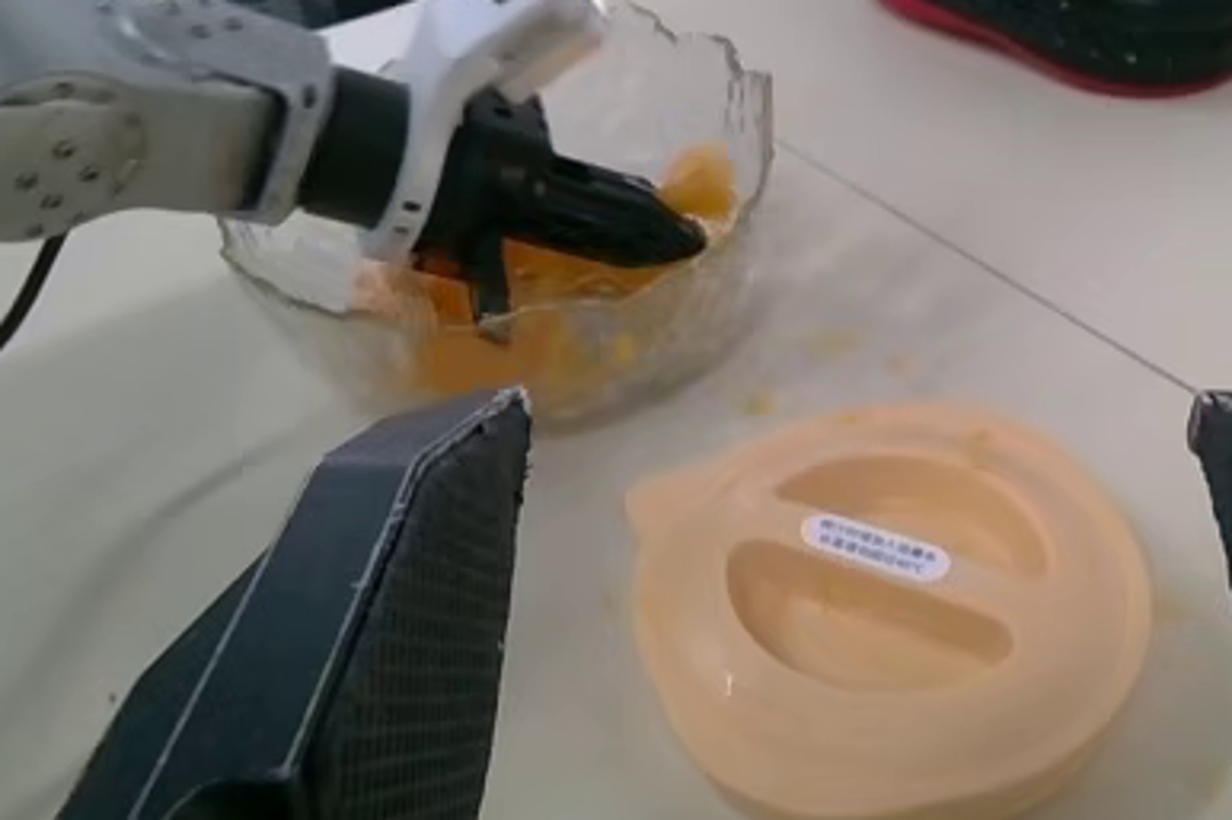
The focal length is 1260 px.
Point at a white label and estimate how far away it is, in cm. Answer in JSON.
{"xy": [856, 540], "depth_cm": 31.9}
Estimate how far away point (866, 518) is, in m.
0.34
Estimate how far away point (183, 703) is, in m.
0.06
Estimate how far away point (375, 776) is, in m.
0.07
